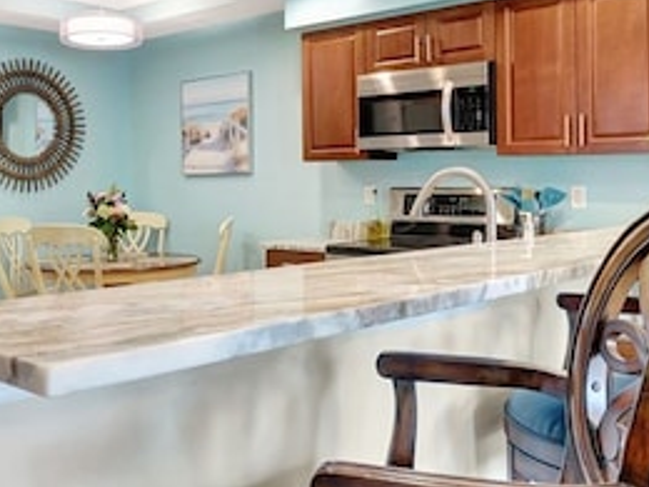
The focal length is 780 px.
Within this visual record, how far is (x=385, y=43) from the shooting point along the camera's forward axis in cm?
423

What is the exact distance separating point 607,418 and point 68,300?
0.82 meters

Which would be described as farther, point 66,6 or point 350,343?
point 66,6

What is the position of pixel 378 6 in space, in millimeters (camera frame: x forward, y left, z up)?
(4128, -277, 1280)

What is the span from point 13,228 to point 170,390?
431cm

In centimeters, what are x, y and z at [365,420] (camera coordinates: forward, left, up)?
(151, -7, -33)

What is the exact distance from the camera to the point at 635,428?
855 mm

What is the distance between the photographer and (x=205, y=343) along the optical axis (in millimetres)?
859

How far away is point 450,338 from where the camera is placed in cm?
178

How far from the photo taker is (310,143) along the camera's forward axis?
15.3 feet

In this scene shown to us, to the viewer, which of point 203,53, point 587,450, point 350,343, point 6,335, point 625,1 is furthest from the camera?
point 203,53

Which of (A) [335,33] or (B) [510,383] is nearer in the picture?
(B) [510,383]

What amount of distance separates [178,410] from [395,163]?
12.1ft

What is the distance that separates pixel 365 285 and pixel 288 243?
342 cm

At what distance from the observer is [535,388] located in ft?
4.38

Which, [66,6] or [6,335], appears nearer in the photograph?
[6,335]

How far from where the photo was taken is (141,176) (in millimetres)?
6132

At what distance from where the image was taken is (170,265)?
472cm

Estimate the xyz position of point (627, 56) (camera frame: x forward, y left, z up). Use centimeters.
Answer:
(349, -132, 83)

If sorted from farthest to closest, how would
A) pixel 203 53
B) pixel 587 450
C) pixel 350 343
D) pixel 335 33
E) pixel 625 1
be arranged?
pixel 203 53, pixel 335 33, pixel 625 1, pixel 350 343, pixel 587 450

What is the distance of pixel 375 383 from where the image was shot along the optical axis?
5.03ft

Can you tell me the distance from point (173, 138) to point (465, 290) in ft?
16.0

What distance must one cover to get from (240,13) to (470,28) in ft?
6.00
